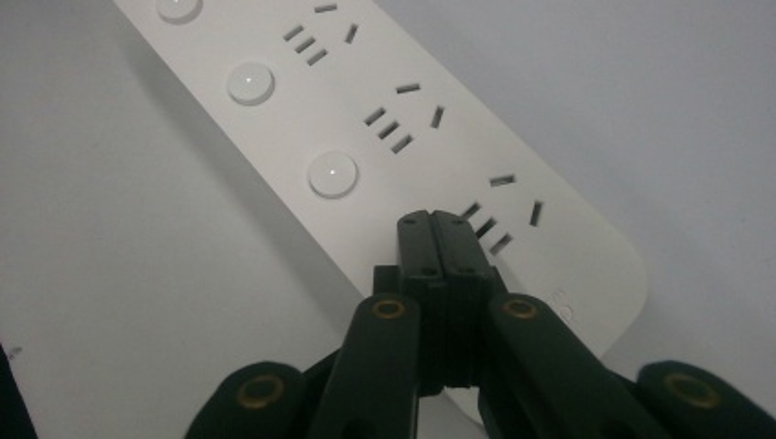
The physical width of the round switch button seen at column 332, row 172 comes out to 1.4 cm.
